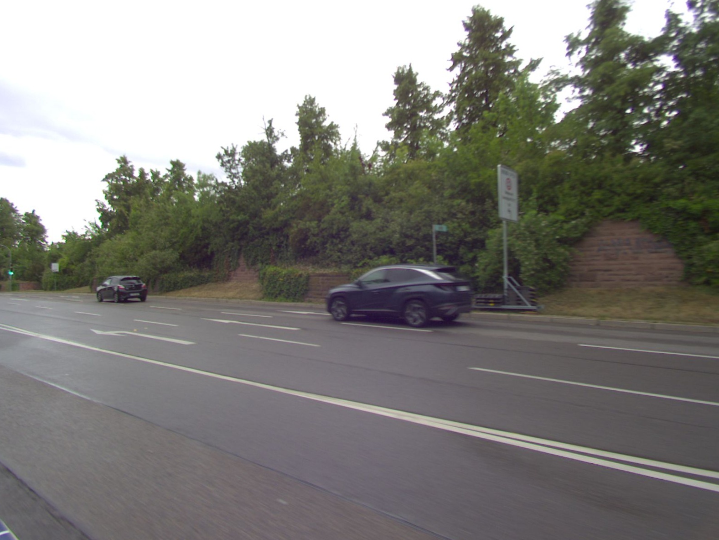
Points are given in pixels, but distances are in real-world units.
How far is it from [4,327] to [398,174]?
15466mm

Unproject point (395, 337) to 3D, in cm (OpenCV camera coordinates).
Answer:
(73, 137, 964)

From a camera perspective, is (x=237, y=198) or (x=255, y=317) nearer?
(x=255, y=317)

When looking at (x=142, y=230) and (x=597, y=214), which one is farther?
(x=142, y=230)

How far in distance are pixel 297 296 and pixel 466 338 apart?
11689 millimetres

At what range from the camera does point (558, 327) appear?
10723 mm

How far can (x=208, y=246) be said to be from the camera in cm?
2914

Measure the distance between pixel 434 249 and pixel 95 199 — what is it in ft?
131

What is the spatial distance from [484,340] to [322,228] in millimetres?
12961

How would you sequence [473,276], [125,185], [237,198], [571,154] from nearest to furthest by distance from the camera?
1. [473,276]
2. [571,154]
3. [237,198]
4. [125,185]

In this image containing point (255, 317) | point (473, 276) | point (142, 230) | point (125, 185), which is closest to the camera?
point (473, 276)

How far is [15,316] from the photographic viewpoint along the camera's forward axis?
15.9 m

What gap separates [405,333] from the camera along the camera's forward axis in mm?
9900

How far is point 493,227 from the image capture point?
52.7 ft

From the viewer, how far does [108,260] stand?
112 feet

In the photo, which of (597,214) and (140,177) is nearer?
(597,214)

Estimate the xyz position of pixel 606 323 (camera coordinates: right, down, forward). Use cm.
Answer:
(575, 122, 1117)

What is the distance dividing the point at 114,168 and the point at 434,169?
38983mm

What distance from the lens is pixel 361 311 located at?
13.0m

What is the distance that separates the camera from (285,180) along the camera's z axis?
1132 inches

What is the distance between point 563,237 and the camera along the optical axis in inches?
599

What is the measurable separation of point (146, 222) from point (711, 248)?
3321 cm

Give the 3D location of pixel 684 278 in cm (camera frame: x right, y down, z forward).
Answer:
(891, 22, 1329)
